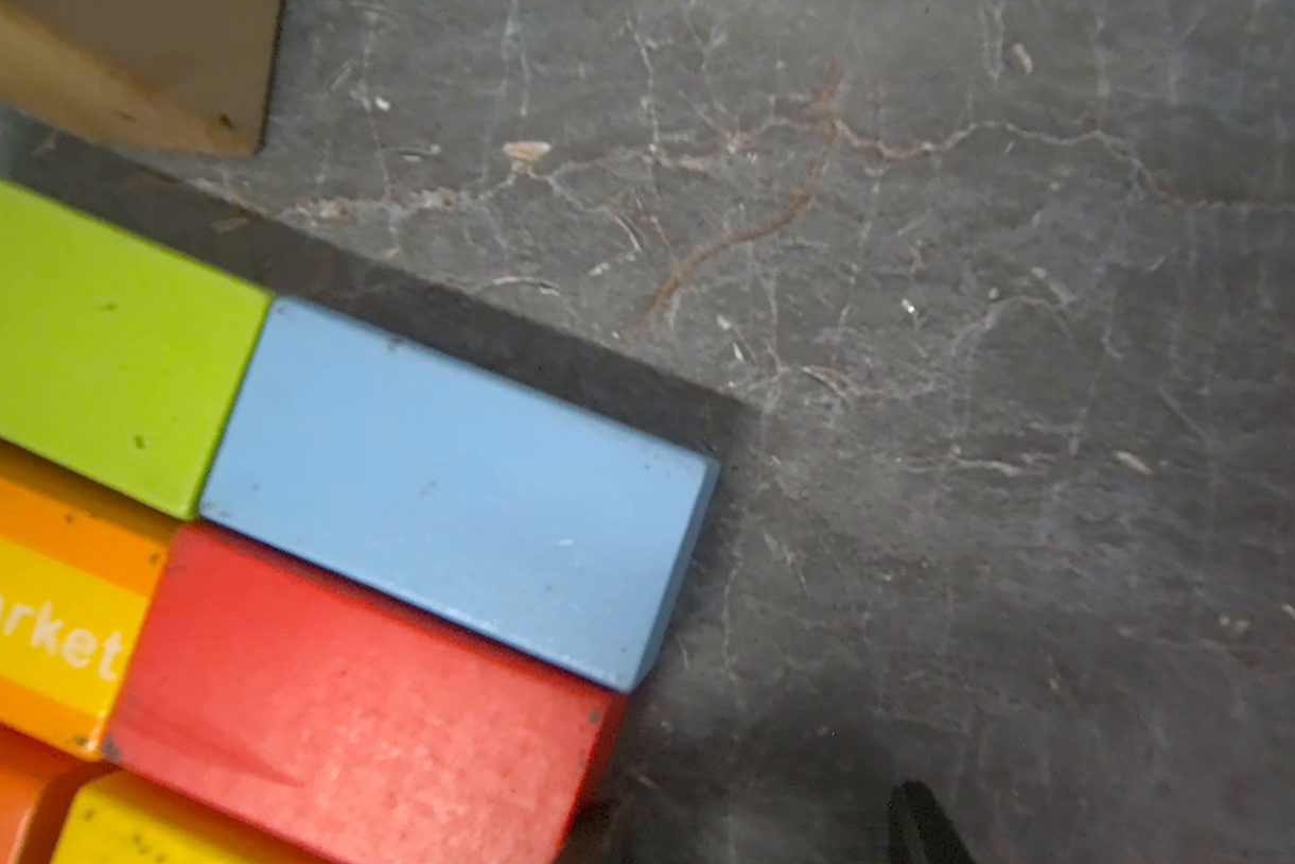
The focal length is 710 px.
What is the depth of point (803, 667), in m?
0.099
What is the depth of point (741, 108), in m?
0.104
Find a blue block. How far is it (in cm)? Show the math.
Pixel: (500, 507)
Endpoints: (235, 407), (681, 582)
Apparent span = √((681 − 235)² + (582 − 407)²) = 479 px
Physical span ≈ 6.1 cm
Depth = focal length × physical span / apparent span = 710 × 6.1 / 479 = 9.0 cm
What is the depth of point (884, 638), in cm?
9.9
